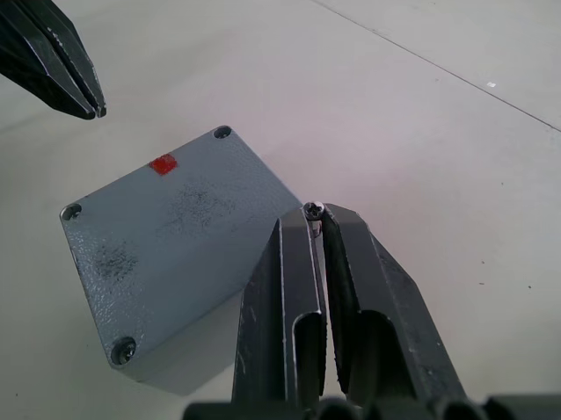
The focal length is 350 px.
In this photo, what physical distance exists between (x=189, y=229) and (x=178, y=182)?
2.4cm

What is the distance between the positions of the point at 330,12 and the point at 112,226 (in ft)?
0.962

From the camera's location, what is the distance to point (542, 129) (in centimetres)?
21.0

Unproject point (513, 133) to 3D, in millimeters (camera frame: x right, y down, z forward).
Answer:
(146, -48, 210)

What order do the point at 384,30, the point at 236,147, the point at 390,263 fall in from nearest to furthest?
the point at 390,263 → the point at 236,147 → the point at 384,30

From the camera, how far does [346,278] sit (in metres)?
0.065

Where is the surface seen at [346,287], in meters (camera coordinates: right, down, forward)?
(0.012, 0.015, 0.065)

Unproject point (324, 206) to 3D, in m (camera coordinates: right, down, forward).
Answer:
(0.013, -0.001, 0.105)

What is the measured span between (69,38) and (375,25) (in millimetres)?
254

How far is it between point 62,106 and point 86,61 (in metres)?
0.022

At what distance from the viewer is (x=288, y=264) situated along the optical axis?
0.227 ft

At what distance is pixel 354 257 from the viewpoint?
6.8 centimetres

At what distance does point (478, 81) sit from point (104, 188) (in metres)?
0.253

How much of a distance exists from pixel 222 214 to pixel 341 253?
0.207 feet

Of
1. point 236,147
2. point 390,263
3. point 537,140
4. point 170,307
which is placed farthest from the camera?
point 537,140

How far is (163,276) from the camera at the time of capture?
11.1 cm

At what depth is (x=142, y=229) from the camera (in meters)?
0.122

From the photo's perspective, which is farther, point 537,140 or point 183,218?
point 537,140

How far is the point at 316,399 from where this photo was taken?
0.205 ft

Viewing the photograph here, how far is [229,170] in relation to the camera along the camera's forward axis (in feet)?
0.450

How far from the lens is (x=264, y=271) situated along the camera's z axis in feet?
0.234

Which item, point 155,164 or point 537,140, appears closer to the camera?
point 155,164

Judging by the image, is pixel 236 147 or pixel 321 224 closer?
pixel 321 224
